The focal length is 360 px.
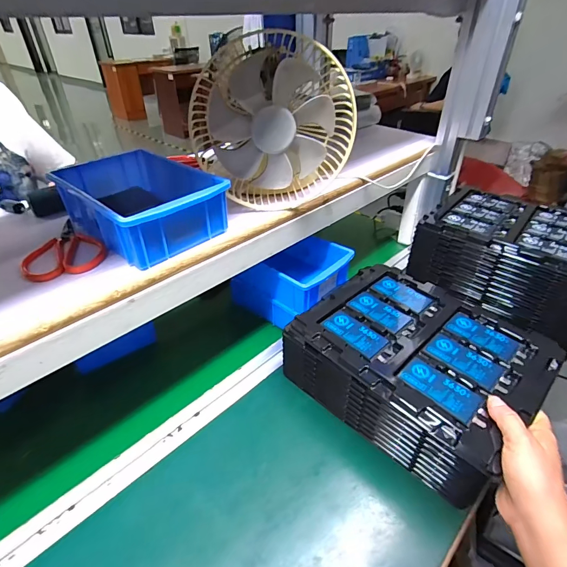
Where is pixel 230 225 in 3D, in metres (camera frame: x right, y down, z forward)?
(-0.067, -0.073, 0.452)

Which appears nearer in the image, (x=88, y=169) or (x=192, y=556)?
(x=192, y=556)

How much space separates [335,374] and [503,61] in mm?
574

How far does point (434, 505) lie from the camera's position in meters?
0.406

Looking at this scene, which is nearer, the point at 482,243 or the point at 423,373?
the point at 423,373

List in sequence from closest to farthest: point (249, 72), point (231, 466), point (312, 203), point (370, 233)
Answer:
point (249, 72) < point (231, 466) < point (312, 203) < point (370, 233)

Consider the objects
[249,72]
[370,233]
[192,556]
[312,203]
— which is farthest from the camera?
[370,233]

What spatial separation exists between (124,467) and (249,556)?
0.188 metres

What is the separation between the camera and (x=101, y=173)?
0.475 meters

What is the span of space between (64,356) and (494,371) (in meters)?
0.466

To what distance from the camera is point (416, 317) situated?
50.1cm

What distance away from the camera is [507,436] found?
0.342 meters

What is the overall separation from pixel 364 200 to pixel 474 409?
359 mm

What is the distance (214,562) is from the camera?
0.357 m

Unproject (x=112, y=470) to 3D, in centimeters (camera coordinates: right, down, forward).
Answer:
(-20.9, 23.0, 43.9)

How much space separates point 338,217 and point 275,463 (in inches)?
14.25

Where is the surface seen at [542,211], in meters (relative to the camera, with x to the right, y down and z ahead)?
(0.465, -0.129, 0.643)

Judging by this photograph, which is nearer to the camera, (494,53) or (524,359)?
(524,359)

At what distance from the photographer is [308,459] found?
43.7cm

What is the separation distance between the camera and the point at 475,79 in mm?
622

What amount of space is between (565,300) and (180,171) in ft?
1.905

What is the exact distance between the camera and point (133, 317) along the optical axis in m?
0.378

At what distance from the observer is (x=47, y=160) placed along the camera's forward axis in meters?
0.841
